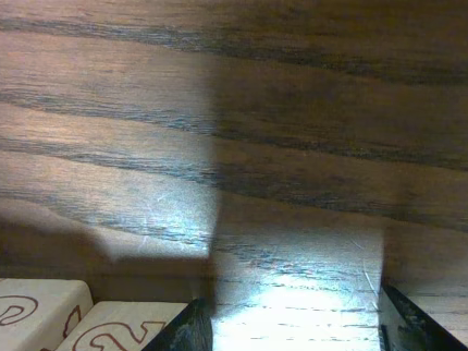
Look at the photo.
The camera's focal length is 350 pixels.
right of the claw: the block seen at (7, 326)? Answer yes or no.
No
